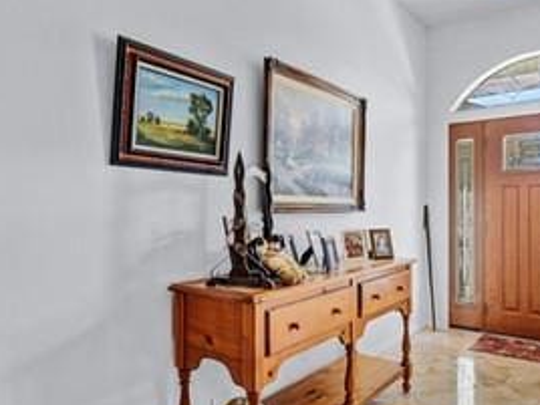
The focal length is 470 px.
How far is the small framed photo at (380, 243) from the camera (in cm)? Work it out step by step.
Endpoints: (380, 227), (380, 260)
Physical size ≈ 22.3 cm
Apparent size = 260 - 227 = 33 px
Depth = focal length * physical size / apparent size = 470 * 22.3 / 33 = 317.6 cm
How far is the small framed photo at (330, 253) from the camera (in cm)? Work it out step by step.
Endpoints: (327, 235), (334, 271)
Physical size ≈ 19.9 cm
Apparent size = sqrt((334 - 327)^2 + (271 - 235)^2) = 37 px
Depth = focal length * physical size / apparent size = 470 * 19.9 / 37 = 252.8 cm
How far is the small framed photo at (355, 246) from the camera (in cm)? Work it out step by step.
Endpoints: (354, 229), (354, 259)
Physical size ≈ 19.9 cm
Apparent size = 259 - 229 = 30 px
Depth = focal length * physical size / apparent size = 470 * 19.9 / 30 = 311.8 cm
